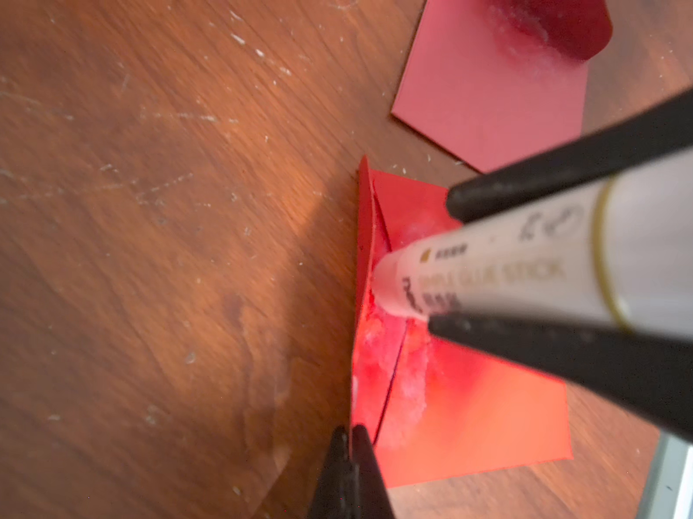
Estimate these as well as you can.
- Seen from the camera, would moving leftward make the gripper's sideways miss of the red envelope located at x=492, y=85 worse?
- Yes
- If this photo were rotated 180 degrees, would the red envelope end up left of centre?
- Yes
